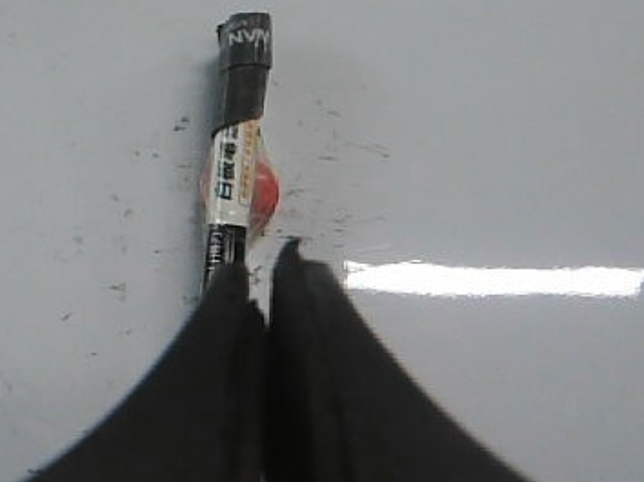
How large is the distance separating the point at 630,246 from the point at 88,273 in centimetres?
20.5

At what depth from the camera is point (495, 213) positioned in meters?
0.348

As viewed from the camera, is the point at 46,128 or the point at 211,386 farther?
the point at 46,128

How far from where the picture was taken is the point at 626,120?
1.164 feet

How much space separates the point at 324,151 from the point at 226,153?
4.6cm

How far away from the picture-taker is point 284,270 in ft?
0.407

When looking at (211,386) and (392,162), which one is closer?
(211,386)

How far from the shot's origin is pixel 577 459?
34.0 cm

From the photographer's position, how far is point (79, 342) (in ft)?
1.097

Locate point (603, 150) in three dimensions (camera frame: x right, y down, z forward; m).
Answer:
(0.109, -0.036, 0.353)

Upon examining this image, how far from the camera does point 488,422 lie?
0.339m

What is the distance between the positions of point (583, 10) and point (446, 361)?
150 millimetres

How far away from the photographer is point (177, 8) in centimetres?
34.8

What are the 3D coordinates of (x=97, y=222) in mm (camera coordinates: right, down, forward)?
(-86, -7, 339)

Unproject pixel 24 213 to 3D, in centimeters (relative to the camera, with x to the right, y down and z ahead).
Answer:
(-11.4, -1.0, 33.8)

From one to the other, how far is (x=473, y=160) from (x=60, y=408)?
0.180m

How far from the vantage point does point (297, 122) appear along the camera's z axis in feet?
1.137

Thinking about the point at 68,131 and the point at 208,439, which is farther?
the point at 68,131

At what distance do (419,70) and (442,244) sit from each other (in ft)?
0.228

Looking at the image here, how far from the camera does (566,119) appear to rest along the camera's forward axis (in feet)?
1.159

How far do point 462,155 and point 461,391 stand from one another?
0.088 m
